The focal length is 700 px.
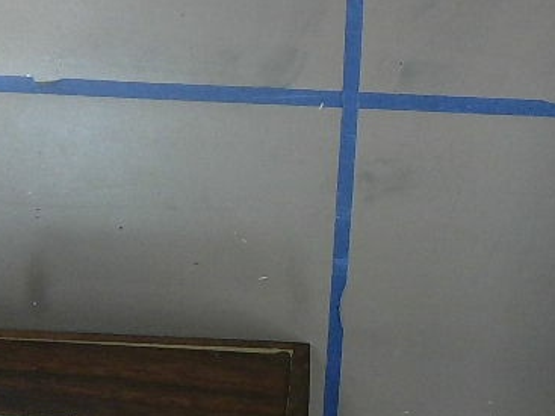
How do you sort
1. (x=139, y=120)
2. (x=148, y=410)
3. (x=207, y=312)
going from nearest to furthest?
(x=148, y=410) < (x=139, y=120) < (x=207, y=312)

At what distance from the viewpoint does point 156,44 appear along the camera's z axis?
41.3 centimetres

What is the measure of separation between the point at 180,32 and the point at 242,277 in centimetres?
15.7

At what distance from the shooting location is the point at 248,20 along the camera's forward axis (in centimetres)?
40.5

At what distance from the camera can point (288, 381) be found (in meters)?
0.416

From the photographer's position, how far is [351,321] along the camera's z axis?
1.491 feet

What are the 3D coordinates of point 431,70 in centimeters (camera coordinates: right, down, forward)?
(9.1, -8.1, 40.5)

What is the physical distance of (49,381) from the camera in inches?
16.18

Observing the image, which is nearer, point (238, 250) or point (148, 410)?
point (148, 410)

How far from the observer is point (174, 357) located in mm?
437

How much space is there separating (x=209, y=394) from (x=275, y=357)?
56 mm

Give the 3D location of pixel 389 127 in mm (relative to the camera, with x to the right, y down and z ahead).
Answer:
(67, -48, 417)

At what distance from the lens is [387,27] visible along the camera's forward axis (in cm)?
40.0

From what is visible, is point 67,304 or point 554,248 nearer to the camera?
point 554,248

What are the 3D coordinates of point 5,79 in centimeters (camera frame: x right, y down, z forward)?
(-16.2, -7.7, 42.7)

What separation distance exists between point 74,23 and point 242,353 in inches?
8.78

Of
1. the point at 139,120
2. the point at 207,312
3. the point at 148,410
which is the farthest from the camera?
the point at 207,312

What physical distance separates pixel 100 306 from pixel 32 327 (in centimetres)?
4.8

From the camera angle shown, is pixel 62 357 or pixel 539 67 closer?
pixel 539 67

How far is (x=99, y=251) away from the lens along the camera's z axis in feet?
1.489

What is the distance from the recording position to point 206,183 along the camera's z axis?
0.436 m

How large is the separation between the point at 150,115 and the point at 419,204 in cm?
17.3

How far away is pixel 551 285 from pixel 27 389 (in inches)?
12.51
